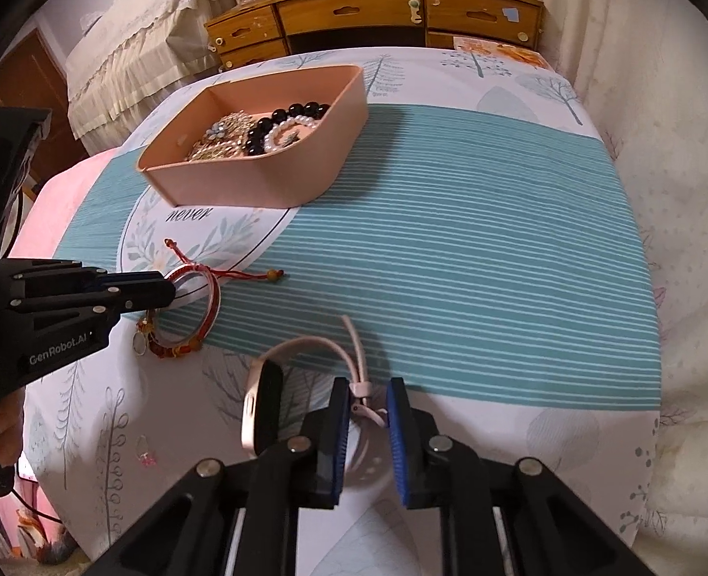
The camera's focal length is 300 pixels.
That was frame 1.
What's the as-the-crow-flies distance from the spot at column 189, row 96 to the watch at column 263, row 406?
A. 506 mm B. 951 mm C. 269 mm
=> A. 506 mm
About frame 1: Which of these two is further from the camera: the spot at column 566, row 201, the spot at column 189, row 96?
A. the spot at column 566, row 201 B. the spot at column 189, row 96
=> B. the spot at column 189, row 96
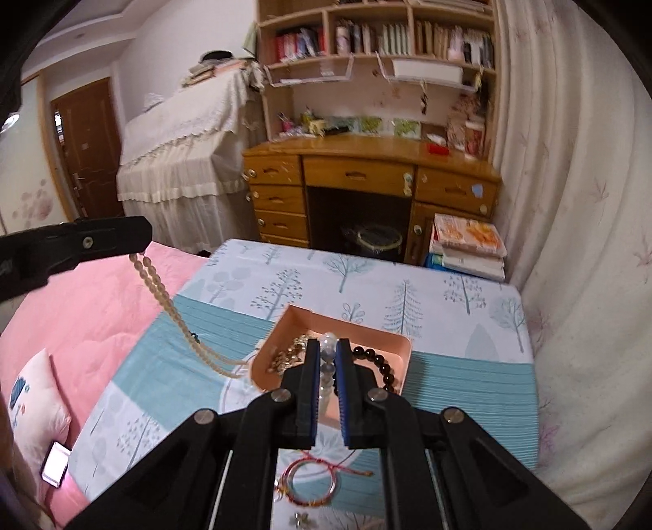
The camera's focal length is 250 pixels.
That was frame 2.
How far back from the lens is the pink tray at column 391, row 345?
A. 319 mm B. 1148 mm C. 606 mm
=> A. 319 mm
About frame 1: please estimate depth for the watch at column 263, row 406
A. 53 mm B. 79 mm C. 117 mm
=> C. 117 mm
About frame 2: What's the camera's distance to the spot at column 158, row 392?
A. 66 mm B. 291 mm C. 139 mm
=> B. 291 mm
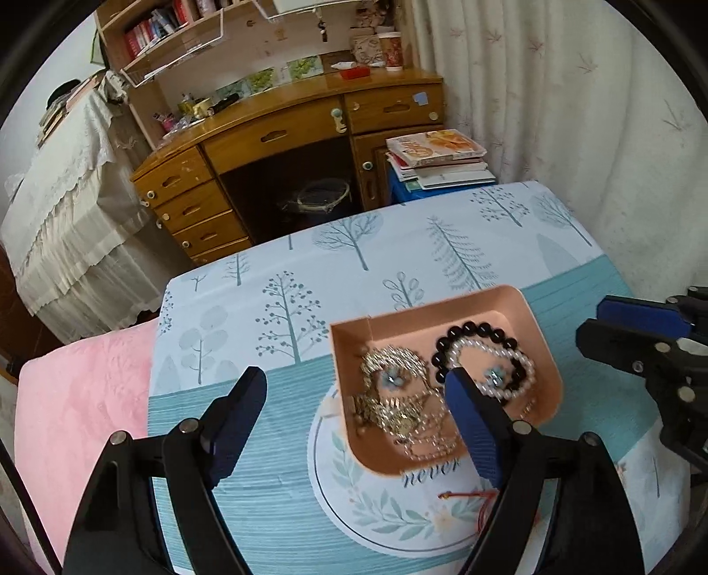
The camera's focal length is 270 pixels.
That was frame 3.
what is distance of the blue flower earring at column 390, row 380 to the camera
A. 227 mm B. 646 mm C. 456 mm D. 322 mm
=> A. 227 mm
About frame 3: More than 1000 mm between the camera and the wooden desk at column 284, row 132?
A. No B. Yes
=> A. No
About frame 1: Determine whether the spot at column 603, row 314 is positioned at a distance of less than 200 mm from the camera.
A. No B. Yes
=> B. Yes
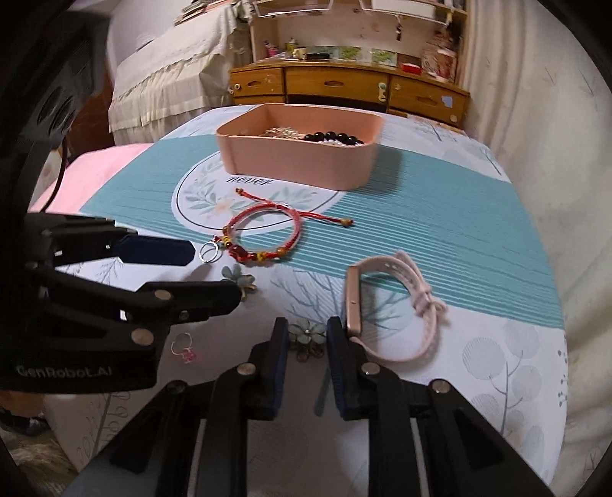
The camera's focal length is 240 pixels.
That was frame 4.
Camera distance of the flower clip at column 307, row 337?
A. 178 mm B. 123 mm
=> B. 123 mm
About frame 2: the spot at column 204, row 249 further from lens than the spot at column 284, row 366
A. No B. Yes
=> B. Yes
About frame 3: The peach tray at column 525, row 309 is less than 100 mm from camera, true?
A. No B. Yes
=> A. No
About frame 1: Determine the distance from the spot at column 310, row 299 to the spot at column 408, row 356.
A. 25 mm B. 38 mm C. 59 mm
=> C. 59 mm
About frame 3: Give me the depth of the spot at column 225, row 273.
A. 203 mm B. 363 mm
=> B. 363 mm
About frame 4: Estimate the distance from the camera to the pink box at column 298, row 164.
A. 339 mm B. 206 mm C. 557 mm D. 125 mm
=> B. 206 mm
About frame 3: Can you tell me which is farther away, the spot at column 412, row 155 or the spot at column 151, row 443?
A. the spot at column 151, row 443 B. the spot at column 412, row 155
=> B. the spot at column 412, row 155
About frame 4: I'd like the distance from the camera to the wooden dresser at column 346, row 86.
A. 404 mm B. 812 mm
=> B. 812 mm
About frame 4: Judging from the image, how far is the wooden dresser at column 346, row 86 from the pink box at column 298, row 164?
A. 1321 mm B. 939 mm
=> B. 939 mm
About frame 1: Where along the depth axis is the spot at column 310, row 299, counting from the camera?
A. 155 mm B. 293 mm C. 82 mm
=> A. 155 mm
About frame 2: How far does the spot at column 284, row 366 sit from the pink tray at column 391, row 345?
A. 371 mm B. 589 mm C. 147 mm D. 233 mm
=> C. 147 mm
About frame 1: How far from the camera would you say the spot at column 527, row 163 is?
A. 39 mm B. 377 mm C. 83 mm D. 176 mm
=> D. 176 mm
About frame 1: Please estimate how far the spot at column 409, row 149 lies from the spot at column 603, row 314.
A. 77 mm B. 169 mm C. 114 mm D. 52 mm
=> B. 169 mm
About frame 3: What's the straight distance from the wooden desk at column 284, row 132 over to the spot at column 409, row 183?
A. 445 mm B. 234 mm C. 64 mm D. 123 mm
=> A. 445 mm
